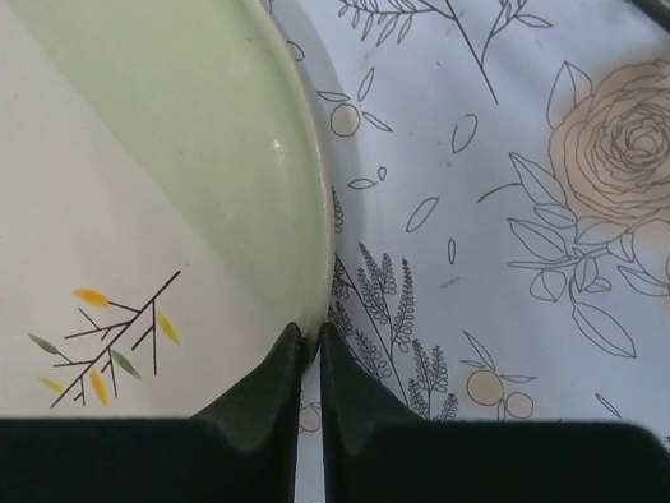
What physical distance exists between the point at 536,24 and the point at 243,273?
106mm

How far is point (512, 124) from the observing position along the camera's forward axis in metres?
0.134

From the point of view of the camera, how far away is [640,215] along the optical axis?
0.129m

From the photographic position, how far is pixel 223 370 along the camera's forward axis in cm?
16.6

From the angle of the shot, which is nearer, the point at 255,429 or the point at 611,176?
the point at 255,429

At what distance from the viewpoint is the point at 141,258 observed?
16.7cm

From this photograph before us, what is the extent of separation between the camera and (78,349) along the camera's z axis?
183 mm

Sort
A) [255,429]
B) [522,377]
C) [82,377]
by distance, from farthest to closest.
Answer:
[82,377] → [522,377] → [255,429]

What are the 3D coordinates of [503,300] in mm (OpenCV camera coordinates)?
(48, 14, 144)

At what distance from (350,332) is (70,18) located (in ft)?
0.438

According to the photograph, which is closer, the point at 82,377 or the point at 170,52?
the point at 170,52

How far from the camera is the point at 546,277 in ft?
0.456

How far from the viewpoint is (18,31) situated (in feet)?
0.536

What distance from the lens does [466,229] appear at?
0.468ft

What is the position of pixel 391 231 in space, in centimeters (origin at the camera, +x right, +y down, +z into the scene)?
(1.6, -0.6, 14.9)

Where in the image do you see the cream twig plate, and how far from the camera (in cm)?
(98, 188), 16.7 cm

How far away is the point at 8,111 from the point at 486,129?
0.523 feet

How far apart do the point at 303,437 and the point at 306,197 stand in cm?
8.4
